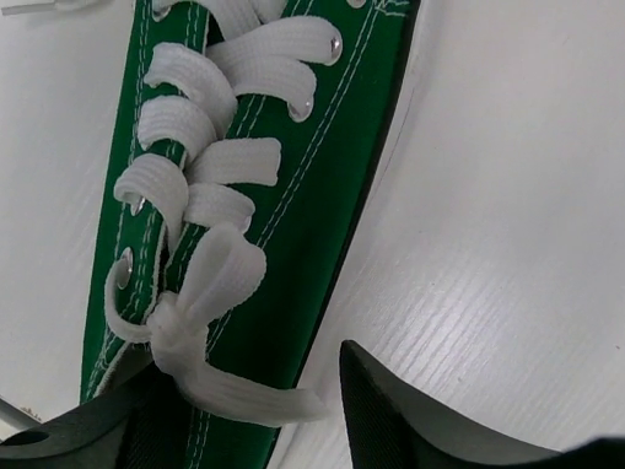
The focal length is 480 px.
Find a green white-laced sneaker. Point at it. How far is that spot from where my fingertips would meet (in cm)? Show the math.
Where the fingertips would meet: pixel (265, 352), depth ~ 14.9 cm
Green white-laced sneaker: pixel (257, 103), depth ~ 11.4 cm
Forward = object depth - fingertip depth = 11.4 - 14.9 = -3.5 cm
Right of the fingertips ~ -0.1 cm
Down from the fingertips ~ -6.3 cm
Straight-line distance = sqrt(forward**2 + right**2 + down**2) = sqrt((-3.5)**2 + (-0.1)**2 + (-6.3)**2) = 7.2 cm
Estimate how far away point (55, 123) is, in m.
0.175
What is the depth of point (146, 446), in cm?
9.0
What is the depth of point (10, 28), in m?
0.170
